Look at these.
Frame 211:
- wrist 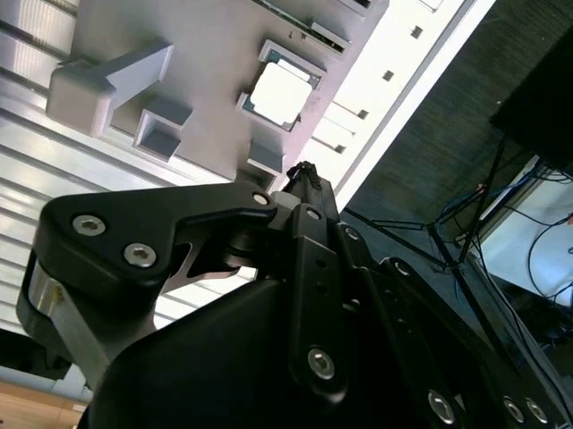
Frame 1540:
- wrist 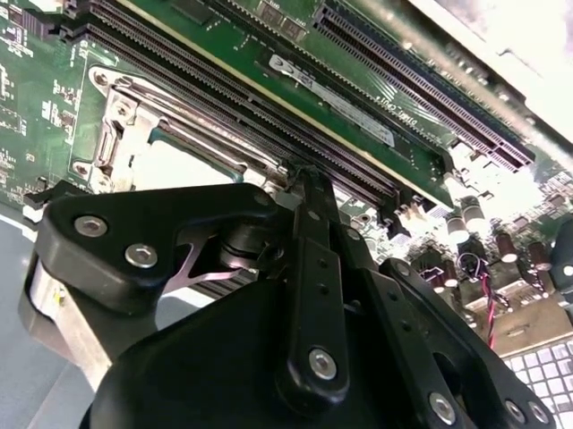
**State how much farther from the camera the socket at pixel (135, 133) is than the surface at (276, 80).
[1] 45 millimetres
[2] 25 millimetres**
[1]

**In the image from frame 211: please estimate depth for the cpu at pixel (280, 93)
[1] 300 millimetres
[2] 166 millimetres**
[1]

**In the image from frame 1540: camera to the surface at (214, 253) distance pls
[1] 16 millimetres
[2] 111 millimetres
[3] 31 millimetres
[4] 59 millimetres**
[2]

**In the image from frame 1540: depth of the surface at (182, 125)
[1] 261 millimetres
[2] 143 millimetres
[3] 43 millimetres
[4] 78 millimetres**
[2]

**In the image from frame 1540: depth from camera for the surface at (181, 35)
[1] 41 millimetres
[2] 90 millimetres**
[2]

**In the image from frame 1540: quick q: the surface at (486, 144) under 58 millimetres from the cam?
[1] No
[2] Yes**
[1]

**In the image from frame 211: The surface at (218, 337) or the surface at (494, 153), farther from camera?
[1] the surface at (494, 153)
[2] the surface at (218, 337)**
[1]

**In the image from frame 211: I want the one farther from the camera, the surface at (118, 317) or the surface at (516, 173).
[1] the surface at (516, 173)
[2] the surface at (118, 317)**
[1]

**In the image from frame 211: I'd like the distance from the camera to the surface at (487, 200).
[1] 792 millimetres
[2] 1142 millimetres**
[2]

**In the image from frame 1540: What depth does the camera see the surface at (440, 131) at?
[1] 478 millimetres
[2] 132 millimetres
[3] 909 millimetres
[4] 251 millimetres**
[2]

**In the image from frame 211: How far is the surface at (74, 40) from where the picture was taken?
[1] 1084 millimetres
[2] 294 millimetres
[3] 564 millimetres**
[2]

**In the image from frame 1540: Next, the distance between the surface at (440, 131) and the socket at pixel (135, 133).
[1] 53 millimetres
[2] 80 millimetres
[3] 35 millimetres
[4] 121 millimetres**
[4]

